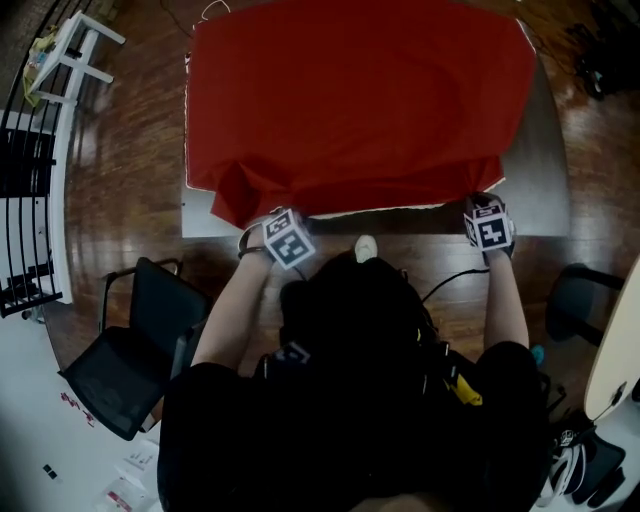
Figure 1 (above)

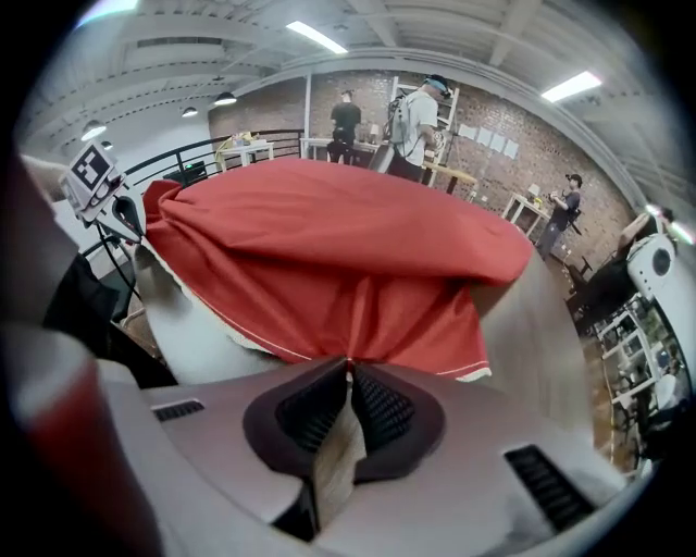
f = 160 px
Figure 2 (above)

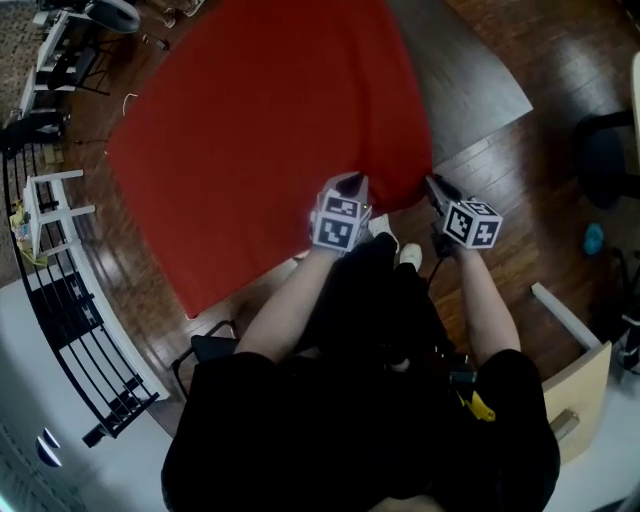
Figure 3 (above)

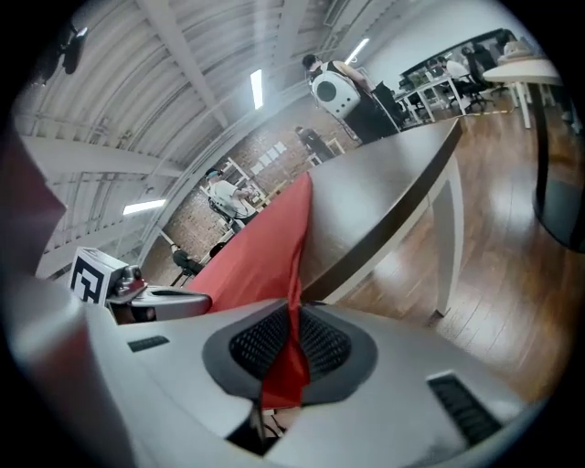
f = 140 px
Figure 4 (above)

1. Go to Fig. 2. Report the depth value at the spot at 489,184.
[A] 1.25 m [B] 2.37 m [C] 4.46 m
B
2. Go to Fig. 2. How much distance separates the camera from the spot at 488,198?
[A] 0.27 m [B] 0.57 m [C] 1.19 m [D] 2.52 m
D
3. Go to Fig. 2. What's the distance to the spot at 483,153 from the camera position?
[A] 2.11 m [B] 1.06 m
A
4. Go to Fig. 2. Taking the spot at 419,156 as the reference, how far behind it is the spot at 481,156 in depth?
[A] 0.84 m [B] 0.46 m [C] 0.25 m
A
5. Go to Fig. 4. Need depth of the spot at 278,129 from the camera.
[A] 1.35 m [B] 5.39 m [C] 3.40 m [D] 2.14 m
C
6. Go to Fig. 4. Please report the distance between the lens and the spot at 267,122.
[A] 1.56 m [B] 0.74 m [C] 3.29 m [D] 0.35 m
C
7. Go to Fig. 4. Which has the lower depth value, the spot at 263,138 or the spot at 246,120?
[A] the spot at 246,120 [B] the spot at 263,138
A
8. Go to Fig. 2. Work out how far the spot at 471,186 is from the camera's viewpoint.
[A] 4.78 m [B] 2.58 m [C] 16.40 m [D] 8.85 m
B
